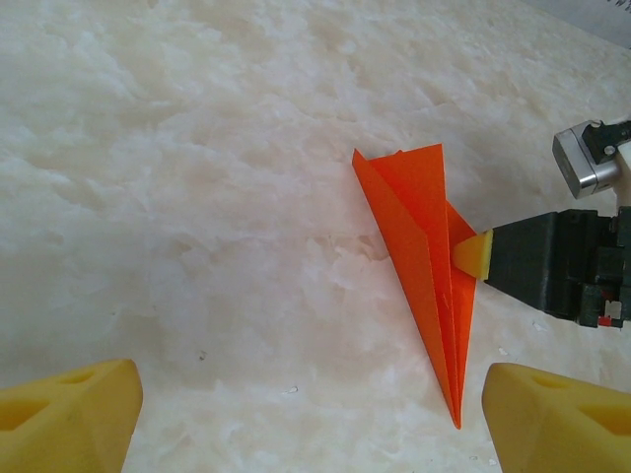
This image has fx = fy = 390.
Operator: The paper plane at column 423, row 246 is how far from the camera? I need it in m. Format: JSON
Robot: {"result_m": 0.261}
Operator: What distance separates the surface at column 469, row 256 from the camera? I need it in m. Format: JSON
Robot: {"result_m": 0.274}
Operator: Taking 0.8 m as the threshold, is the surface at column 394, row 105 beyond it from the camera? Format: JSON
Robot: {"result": false}
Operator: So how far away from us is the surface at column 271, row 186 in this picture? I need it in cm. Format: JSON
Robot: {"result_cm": 28.0}
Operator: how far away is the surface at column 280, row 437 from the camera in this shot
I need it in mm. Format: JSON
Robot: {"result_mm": 219}
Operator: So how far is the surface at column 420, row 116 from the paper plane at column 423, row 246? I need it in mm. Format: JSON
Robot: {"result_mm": 174}
